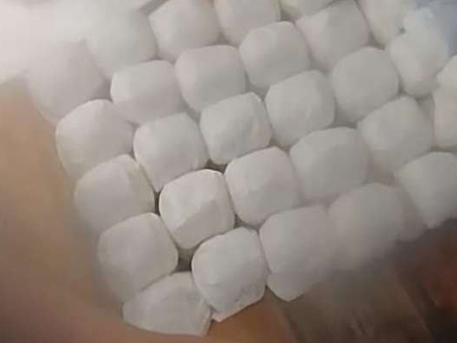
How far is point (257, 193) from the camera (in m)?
0.639
